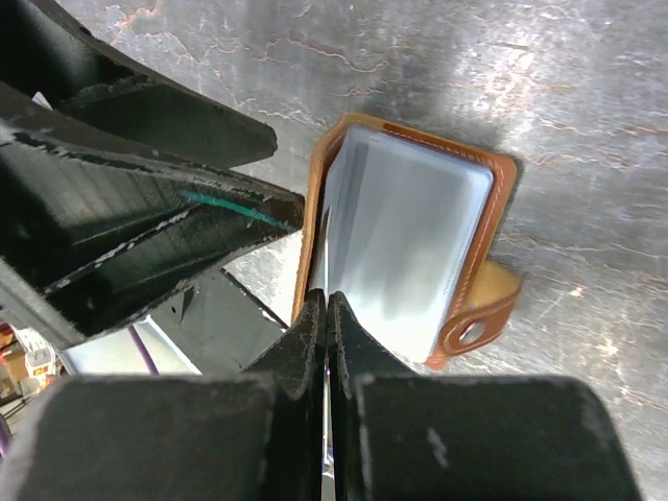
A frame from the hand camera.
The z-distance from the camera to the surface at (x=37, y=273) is 11.0 centimetres.
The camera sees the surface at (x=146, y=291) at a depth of 13.2 centimetres.
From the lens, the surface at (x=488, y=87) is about 14.7 centimetres away.
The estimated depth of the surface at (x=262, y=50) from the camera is 20.7 centimetres.
